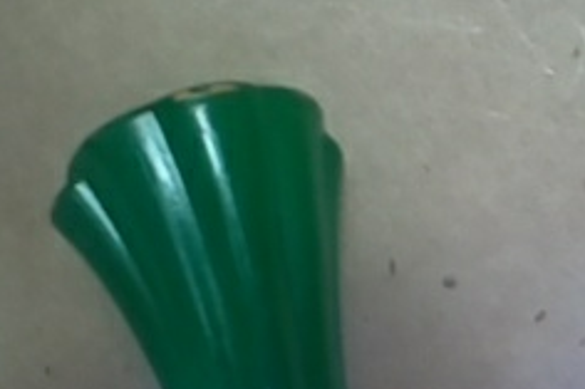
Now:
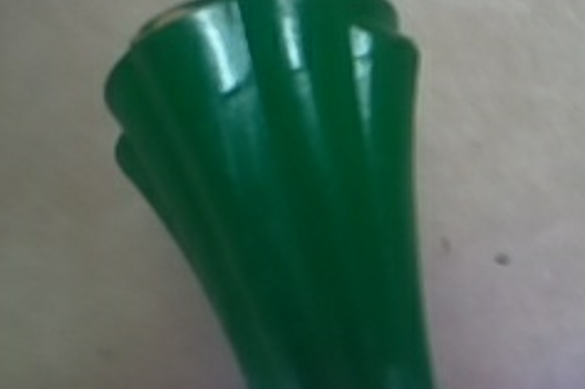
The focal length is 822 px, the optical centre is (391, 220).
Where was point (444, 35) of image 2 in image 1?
[396, 56]
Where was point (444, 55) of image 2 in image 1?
[395, 76]
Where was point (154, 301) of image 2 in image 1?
[99, 320]
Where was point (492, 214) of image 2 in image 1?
[441, 238]
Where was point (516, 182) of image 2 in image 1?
[466, 206]
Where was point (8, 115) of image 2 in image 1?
out of view
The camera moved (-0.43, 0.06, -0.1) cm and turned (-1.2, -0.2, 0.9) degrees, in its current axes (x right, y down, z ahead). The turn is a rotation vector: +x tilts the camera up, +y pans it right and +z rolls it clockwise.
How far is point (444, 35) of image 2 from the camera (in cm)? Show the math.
Match in image 1: (396, 56)
Lens distortion: small
Without the rotation = (396, 56) rotated by (1.2, 0.2, -0.9) degrees = (396, 38)
Parallax in x = 396 − 444 = -48 px
Pixels from centre = 396 − 391 = 5 px
Depth = (focal length × move right − pixels from centre × move ahead) ÷ parallax = (822 × (-0.43) − 5 × (-0.1)) ÷ (-48) = (-353.46 − (-0.5)) ÷ (-48) = -352.96 ÷ (-48) = 7.4 cm
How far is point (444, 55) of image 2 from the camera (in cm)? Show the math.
Match in image 1: (395, 76)
Lens distortion: small
Without the rotation = (395, 76) rotated by (1.2, 0.2, -0.9) degrees = (395, 58)
Parallax in x = 395 − 444 = -49 px
Pixels from centre = 395 − 391 = 4 px
Depth = (focal length × move right − pixels from centre × move ahead) ÷ parallax = (822 × (-0.43) − 4 × (-0.1)) ÷ (-49) = (-353.46 − (-0.4)) ÷ (-49) = -353.06 ÷ (-49) = 7.2 cm
